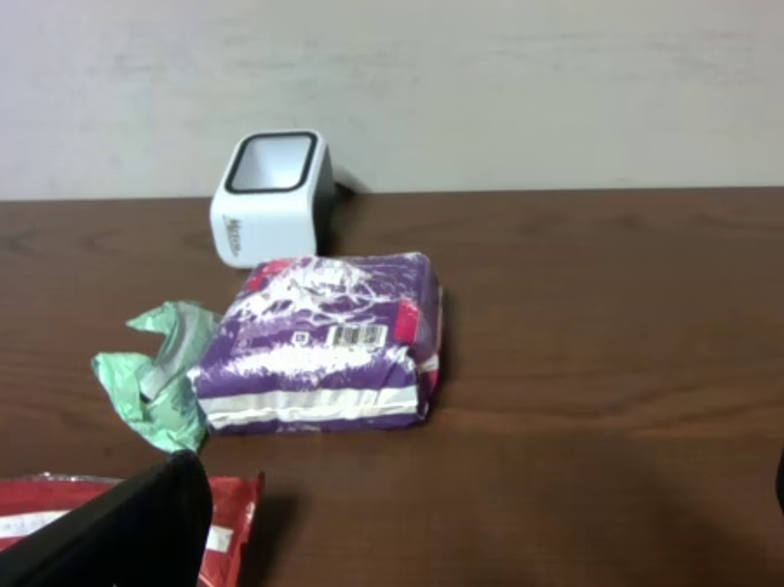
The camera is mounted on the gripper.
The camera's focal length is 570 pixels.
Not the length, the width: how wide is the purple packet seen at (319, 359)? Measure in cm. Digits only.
12.8

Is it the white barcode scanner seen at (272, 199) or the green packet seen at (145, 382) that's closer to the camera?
green packet

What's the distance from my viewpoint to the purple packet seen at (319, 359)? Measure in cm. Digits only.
30.1

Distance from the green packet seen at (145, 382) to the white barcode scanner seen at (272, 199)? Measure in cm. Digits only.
20.6

